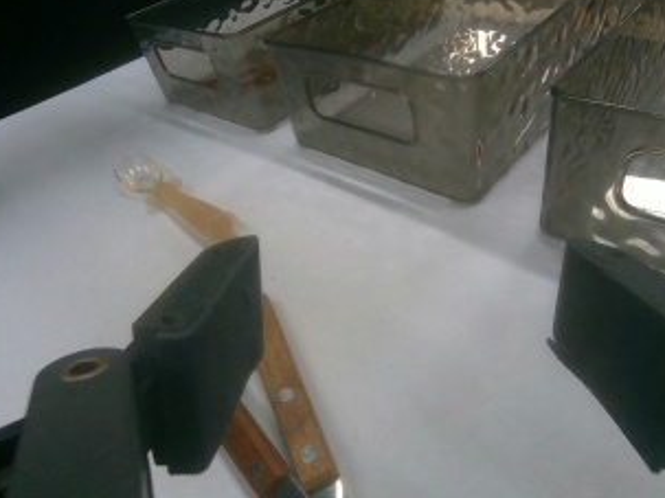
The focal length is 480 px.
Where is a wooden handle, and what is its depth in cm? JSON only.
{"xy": [310, 453], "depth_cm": 16.5}
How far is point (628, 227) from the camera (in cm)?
20.6
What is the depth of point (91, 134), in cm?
41.5
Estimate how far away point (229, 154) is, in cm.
35.5
